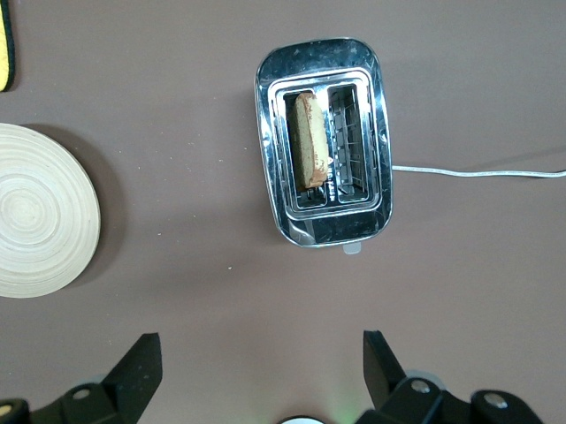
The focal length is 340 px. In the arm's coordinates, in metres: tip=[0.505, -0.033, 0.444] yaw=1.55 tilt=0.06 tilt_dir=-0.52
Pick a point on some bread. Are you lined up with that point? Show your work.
Bread: pixel (309, 145)
Spot straight below the gripper: (280, 223)
Gap right in the image ≈ 0.035 m
Gap up in the image ≈ 0.096 m
Image right, in the arm's axes = (cos(yaw), sin(yaw)) = (cos(1.55), sin(1.55)) = (0.021, 1.000)
Image up, in the arm's axes = (-sin(yaw), cos(yaw)) = (-1.000, 0.021)
Move = gap right × image right + gap up × image up = 0.035 × (0.021, 1.000) + 0.096 × (-1.000, 0.021) = (-0.095, 0.037) m
Target = tip + move = (0.505, -0.033) + (-0.095, 0.037) = (0.410, 0.004) m
Length of the move = √((-0.095)² + 0.037²) = 0.102 m
Lined up (within 0.02 m)? 0.102 ≥ 0.02, so no
